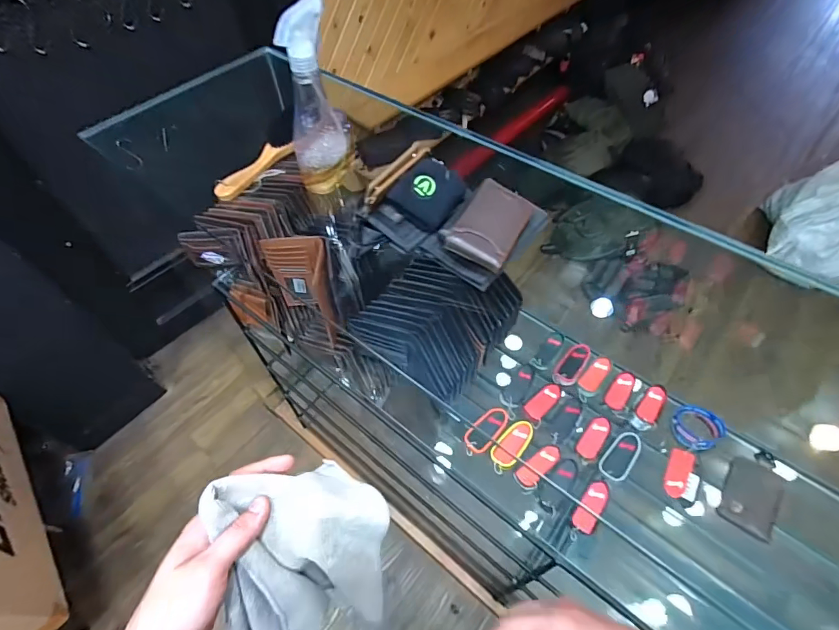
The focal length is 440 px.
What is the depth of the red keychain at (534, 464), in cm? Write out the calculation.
Endpoints: (519, 485), (557, 447)
True span ≈ 8.2 cm
Span in the image = √((557 − 519)² + (485 − 447)²) = 54 px
Distance = focal length × true span ÷ span in the image = 440 × 8.2 ÷ 54 = 66.8 cm
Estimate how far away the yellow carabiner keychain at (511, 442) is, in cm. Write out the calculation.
Endpoints: (528, 421), (496, 465)
True span ≈ 8.6 cm
Span in the image = √((528 − 496)² + (465 − 421)²) = 54 px
Distance = focal length × true span ÷ span in the image = 440 × 8.6 ÷ 54 = 70.1 cm
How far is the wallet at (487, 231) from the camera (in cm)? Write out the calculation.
Endpoints: (507, 188), (466, 259)
True span ≈ 9.5 cm
Span in the image = √((507 − 466)² + (259 − 188)²) = 82 px
Distance = focal length × true span ÷ span in the image = 440 × 9.5 ÷ 82 = 51.0 cm
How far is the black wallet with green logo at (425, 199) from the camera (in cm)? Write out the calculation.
Endpoints: (451, 170), (407, 220)
True span ≈ 8.2 cm
Span in the image = √((451 − 407)² + (220 − 170)²) = 67 px
Distance = focal length × true span ÷ span in the image = 440 × 8.2 ÷ 67 = 53.9 cm
